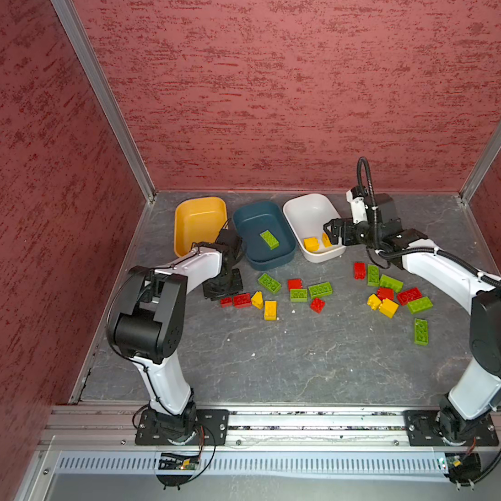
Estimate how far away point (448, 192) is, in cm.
126.5
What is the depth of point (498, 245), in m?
1.100
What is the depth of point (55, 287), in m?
0.775
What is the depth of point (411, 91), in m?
0.959
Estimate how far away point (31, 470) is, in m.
0.713
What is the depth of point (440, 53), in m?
0.878
